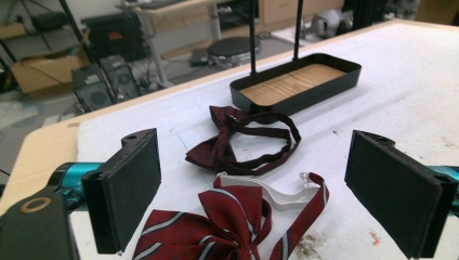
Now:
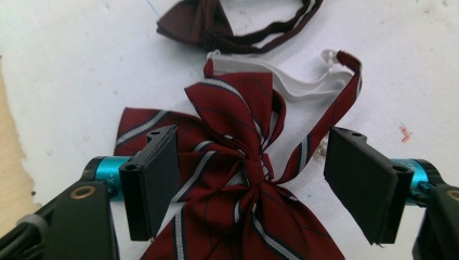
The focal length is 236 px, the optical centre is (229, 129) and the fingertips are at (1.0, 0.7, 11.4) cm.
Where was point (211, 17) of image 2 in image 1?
[222, 151]
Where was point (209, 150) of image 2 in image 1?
[210, 241]
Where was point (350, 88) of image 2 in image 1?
[318, 196]
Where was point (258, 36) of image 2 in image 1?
[254, 163]
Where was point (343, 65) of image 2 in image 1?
[316, 183]
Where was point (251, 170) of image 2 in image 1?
[242, 257]
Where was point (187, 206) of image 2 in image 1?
out of view
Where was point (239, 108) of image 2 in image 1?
[236, 209]
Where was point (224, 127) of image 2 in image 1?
[224, 223]
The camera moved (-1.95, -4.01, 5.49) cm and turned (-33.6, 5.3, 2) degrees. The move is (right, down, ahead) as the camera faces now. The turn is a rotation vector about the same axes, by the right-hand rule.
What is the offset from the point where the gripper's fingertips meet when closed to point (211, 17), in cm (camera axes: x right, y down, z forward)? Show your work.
Same point in image 1: (222, 151)
Lens distortion: small
With the camera's turn undone = (222, 151) rotated by (33.6, -5.3, -2) degrees = (195, 2)
Parallax in x = 195 - 211 = -16 px
Pixels from centre = 195 - 229 = -34 px
Depth = (focal length × move right - pixels from centre × move ahead) / parallax = (236 × (-1.95) - (-34) × 5.49) / (-16) = (-460.2 - (-186.66)) / (-16) = -273.54 / (-16) = 17.1 cm
Right of the camera = (x - centre x) × depth / focal length = (211 - 229) × 17.1 / 236 = -1.3 cm
Down from the camera = (y - centre y) × depth / focal length = (17 - 129) × 17.1 / 236 = -8.1 cm
From the fingertips = (right, down, depth) - fingertips = (-1.3, -8.1, 17.1) - (1.0, 0.7, 11.4) = (-2.3, -8.8, 5.7) cm
Would closing now pinch that exact spot? no
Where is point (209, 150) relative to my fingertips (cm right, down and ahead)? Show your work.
Same point in image 1: (210, 241)
Lens distortion: small
With the camera's turn undone = (210, 241) rotated by (33.6, -5.3, -2) degrees = (191, 96)
Parallax in y = 96 - 150 = -54 px
Pixels from centre = 96 - 129 = -33 px
Depth = (focal length × move down - pixels from centre × move ahead) / parallax = (236 × (-4.01) - (-33) × 5.49) / (-54) = (-946.36 - (-181.17)) / (-54) = -765.19 / (-54) = 14.2 cm
Right of the camera = (x - centre x) × depth / focal length = (209 - 229) × 14.2 / 236 = -1.2 cm
Down from the camera = (y - centre y) × depth / focal length = (150 - 129) × 14.2 / 236 = 1.3 cm
From the fingertips = (right, down, depth) - fingertips = (-1.2, 1.3, 14.2) - (1.0, 0.7, 11.4) = (-2.2, 0.6, 2.8) cm
Would closing now pinch that exact spot? no
